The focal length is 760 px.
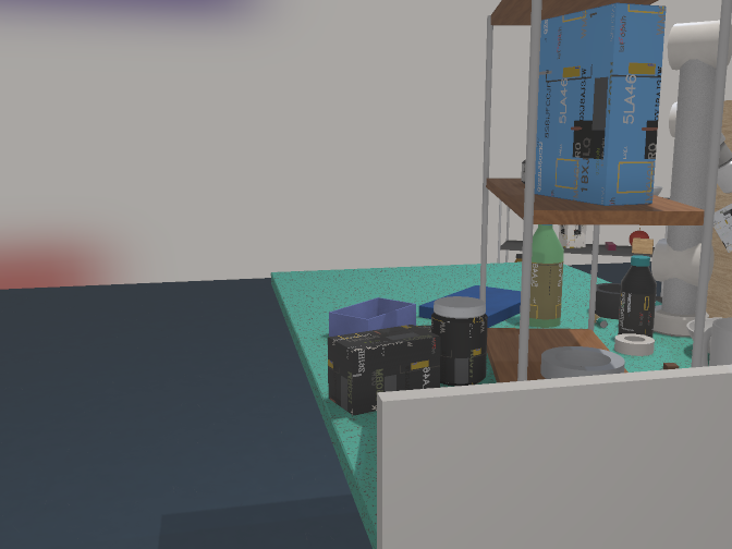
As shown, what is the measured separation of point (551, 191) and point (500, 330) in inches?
15.78

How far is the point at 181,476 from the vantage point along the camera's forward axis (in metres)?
2.491

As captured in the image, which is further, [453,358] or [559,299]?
[559,299]

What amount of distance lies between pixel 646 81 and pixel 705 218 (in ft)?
0.530

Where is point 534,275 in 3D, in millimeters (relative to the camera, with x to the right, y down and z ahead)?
(295, 1, 1323)

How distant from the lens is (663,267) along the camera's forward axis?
1277 mm

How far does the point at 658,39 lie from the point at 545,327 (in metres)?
0.636

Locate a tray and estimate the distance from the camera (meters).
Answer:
(370, 310), 1.368 meters

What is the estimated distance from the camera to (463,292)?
151.3 centimetres

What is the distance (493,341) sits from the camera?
120.0cm

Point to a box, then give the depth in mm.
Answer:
(380,365), 943 mm

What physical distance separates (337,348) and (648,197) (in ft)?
1.352

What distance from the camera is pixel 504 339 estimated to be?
3.974 ft

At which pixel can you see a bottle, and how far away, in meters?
(637, 299), 1.213 meters

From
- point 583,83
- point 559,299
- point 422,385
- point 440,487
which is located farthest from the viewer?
point 559,299

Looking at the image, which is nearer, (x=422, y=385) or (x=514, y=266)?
(x=422, y=385)

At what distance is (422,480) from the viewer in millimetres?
597

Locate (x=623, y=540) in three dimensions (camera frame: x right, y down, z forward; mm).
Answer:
(222, 230, 647)

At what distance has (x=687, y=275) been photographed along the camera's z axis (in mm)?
1253

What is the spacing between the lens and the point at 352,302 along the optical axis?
5.025 ft
